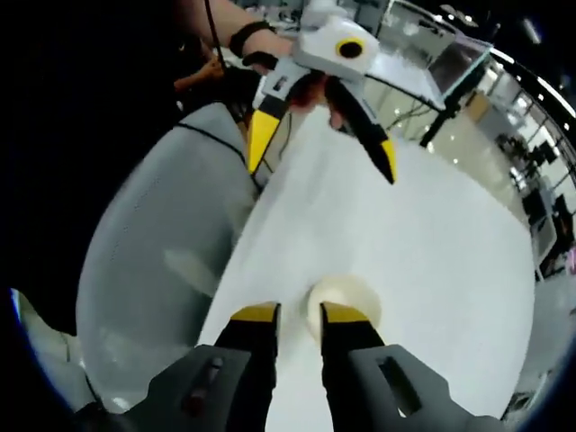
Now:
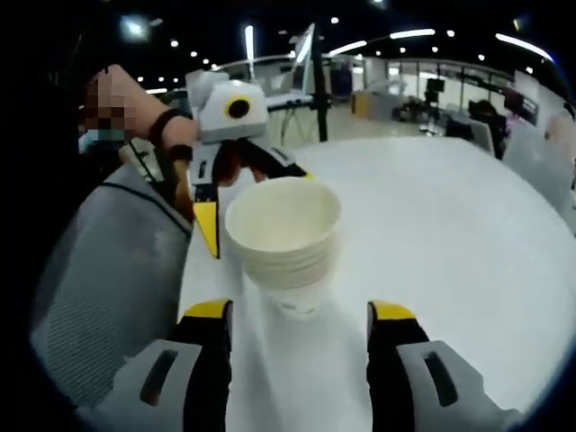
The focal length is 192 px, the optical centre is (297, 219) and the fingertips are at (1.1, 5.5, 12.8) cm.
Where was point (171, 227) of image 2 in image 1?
[244, 179]
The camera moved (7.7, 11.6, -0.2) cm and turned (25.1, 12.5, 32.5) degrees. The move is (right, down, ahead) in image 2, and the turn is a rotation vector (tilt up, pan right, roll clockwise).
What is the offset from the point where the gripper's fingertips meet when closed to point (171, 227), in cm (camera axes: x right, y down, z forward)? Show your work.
In image 1: (244, 179)
Lens distortion: significant, but it mostly cancels in the depth
Without the rotation = (244, 179) rotated by (-25.1, -12.5, -32.5) degrees = (203, 314)
Parallax in y = 314 - 227 = 87 px
Pixels from centre = 314 - 219 = 95 px
Depth = (focal length * move down - pixels from centre * move ahead) / parallax = (192 * 11.6 - 95 * (-0.2)) / 87 = (2227.2 - (-19)) / 87 = 2246.2 / 87 = 25.8 cm
Right of the camera ~ -20.2 cm
Down from the camera ~ 1.2 cm
Offset = (right, down, depth) - fingertips = (-20.2, 1.2, 25.8) - (1.1, 5.5, 12.8) = (-21.3, -4.3, 13.0) cm
Between the fingers? no
